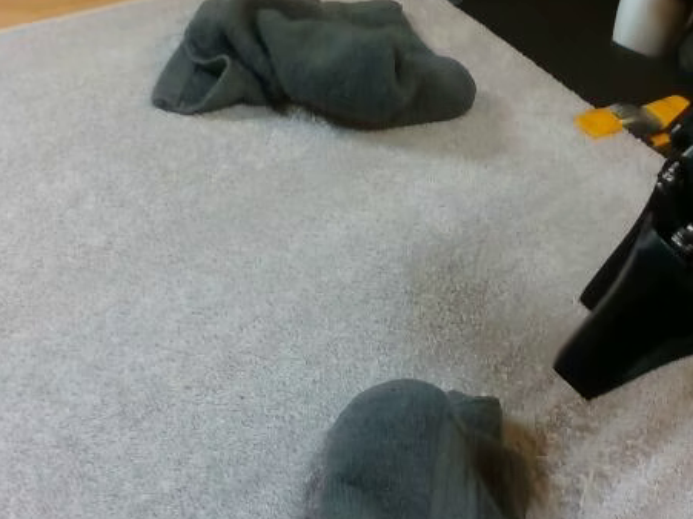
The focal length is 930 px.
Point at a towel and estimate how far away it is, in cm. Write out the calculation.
Position in the image: (352, 62)
Endpoints: (179, 47), (466, 69)
Apparent size = √((466 - 179)² + (69 - 47)²) = 288 px
Actual size ≈ 19.4 cm
Distance = focal length · actual size / apparent size = 930 · 19.4 / 288 = 62.6 cm
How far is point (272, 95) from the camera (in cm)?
63.0
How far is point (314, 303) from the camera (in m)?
0.52
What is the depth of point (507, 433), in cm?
49.1
